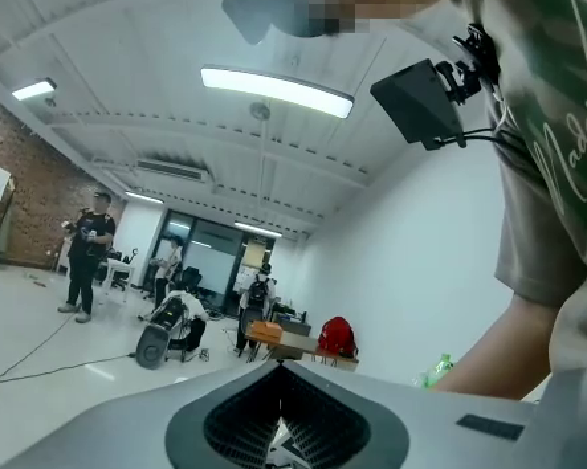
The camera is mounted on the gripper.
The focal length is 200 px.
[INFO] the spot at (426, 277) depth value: 1.1 m
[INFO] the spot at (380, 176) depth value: 2.1 m
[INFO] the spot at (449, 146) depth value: 1.2 m
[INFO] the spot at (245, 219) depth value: 4.3 m
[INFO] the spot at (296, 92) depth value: 1.3 m
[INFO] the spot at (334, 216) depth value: 3.3 m
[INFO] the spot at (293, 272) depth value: 4.4 m
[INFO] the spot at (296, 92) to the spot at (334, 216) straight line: 2.2 m
